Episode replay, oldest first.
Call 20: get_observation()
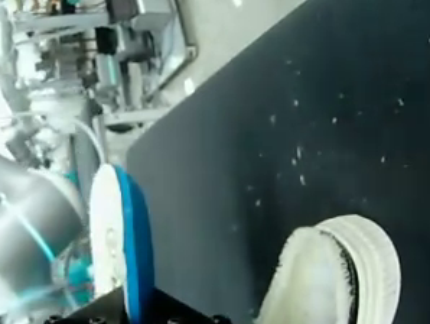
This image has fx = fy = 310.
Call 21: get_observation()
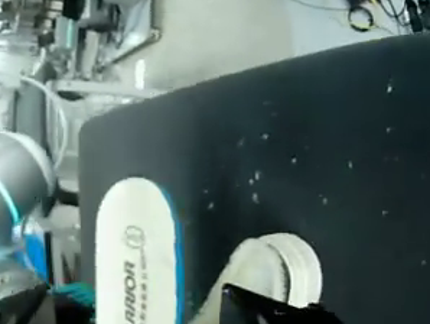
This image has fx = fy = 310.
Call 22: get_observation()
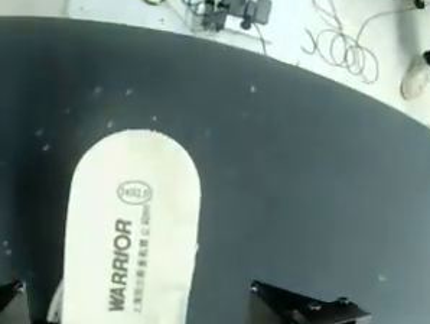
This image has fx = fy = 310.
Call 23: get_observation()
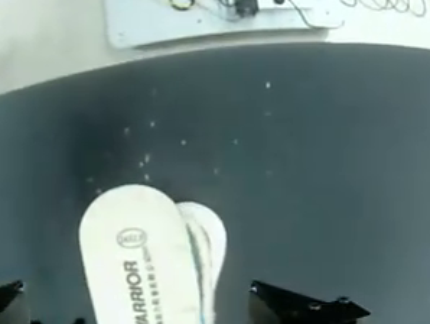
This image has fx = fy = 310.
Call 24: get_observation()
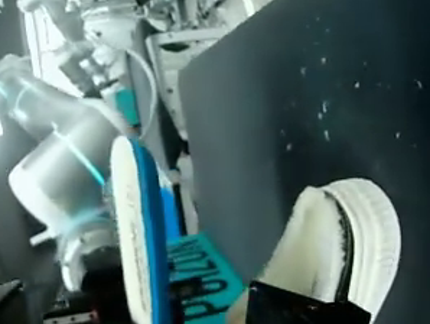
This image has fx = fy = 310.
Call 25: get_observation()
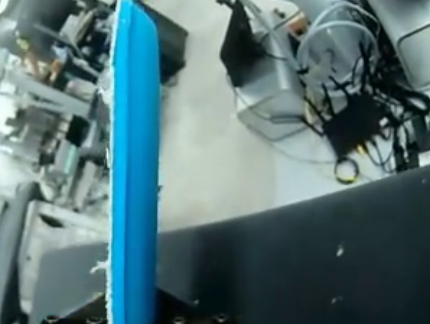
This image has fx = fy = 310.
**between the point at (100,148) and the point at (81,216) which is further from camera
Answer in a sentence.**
That's the point at (100,148).

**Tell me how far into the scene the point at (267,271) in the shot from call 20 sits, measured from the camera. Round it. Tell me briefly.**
About 28 centimetres.

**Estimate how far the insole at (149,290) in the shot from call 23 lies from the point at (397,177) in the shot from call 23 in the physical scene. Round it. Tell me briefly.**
Best guess: 27 centimetres.

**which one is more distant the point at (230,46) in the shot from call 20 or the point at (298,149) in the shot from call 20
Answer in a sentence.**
The point at (230,46) in the shot from call 20 is more distant.

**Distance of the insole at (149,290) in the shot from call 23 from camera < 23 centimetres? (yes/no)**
Yes

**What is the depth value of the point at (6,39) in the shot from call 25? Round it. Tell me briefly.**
Roughly 181 centimetres from the viewpoint.

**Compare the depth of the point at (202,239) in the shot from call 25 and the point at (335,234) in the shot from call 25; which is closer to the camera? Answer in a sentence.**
Pretty sure it's the point at (335,234) in the shot from call 25.

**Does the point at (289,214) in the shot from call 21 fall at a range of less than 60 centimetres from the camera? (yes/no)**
Yes

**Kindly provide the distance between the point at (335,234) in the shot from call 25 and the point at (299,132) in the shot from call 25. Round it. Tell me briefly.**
approx 92 centimetres

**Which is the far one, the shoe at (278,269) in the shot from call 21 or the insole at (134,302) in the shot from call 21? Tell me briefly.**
The shoe.

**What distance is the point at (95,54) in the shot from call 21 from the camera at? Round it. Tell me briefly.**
Roughly 248 centimetres from the viewpoint.

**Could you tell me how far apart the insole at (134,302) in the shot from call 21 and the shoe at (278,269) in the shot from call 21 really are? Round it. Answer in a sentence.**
They're about 11 centimetres apart.

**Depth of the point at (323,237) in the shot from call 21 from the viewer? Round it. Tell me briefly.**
Close to 24 centimetres.

